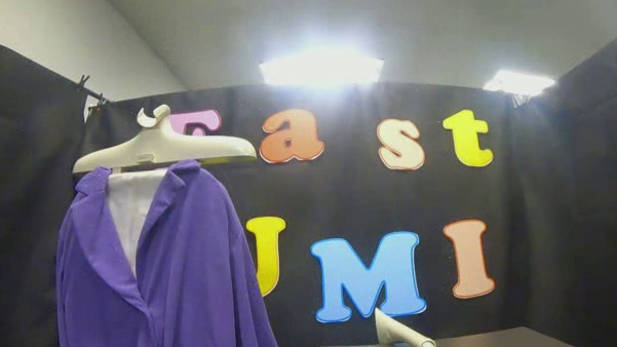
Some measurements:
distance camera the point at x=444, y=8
2.29 m
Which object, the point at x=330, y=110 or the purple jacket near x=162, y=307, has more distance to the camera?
the point at x=330, y=110
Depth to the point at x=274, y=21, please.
2.64 m
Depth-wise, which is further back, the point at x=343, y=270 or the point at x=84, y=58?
the point at x=84, y=58
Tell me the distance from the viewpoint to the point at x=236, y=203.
1.12 m
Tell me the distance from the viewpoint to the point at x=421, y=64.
3.11 m
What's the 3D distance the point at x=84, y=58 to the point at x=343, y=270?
2.24 m
